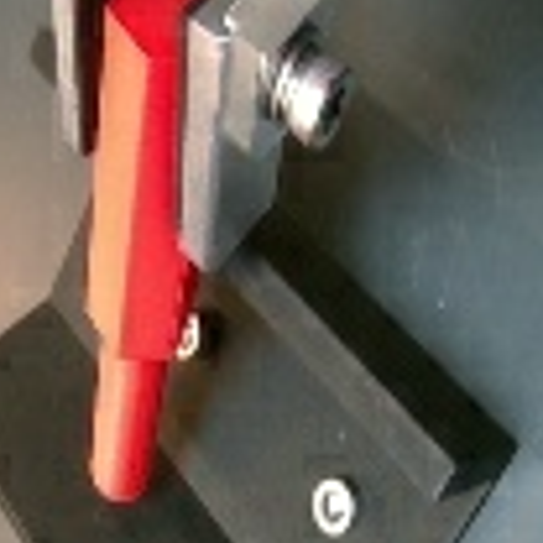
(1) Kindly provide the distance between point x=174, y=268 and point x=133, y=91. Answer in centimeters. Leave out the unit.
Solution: 3.1
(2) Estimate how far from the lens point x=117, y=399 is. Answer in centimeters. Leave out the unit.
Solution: 18.6
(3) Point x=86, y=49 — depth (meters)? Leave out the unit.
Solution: 0.138
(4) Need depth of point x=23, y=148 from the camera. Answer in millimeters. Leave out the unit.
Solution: 255
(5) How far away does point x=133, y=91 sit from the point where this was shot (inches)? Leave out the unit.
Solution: 5.5
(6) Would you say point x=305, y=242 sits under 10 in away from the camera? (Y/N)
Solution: Y
